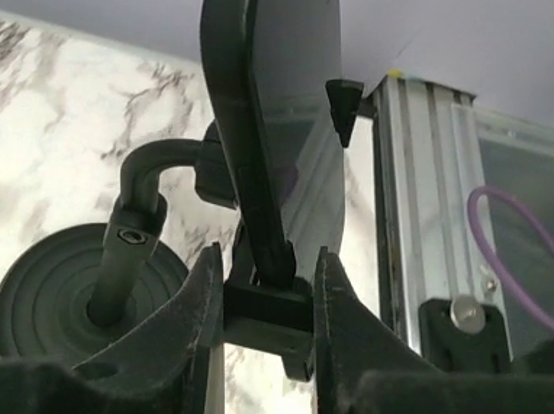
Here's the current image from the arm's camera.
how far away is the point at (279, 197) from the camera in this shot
approximately 10.8 centimetres
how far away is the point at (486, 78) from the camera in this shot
approximately 49.7 centimetres
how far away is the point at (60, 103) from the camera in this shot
approximately 37.9 centimetres
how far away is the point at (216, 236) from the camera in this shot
approximately 37.8 centimetres
